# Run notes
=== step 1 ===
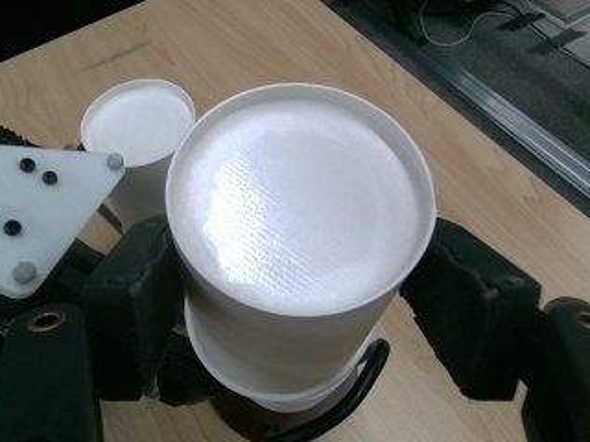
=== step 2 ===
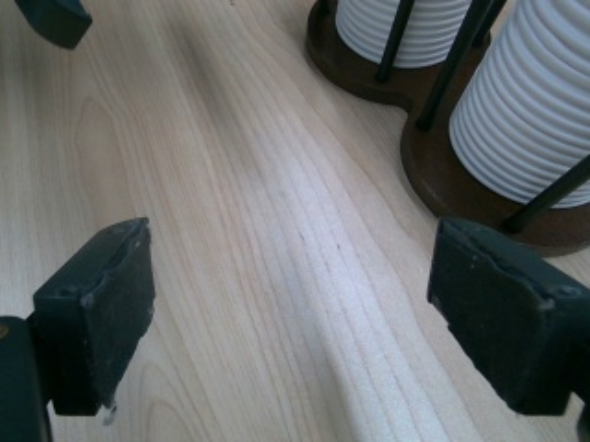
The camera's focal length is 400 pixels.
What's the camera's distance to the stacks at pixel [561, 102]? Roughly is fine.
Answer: 0.14 metres
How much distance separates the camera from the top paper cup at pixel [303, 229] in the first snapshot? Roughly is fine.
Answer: 0.08 metres
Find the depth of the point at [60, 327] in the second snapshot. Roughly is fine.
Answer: 0.06 metres
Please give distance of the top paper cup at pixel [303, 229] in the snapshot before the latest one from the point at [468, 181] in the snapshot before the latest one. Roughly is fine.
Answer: 0.32 metres
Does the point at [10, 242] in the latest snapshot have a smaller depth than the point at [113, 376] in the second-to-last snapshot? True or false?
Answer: False
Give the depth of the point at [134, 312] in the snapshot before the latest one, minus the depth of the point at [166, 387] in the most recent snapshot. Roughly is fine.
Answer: -0.09 metres
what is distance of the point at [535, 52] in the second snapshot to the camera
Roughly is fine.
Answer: 0.14 metres
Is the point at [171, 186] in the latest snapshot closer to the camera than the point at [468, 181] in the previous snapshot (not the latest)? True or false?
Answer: True
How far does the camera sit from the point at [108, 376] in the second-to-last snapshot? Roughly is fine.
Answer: 0.07 metres
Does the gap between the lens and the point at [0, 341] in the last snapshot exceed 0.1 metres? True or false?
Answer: False
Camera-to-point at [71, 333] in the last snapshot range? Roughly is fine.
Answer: 0.06 metres
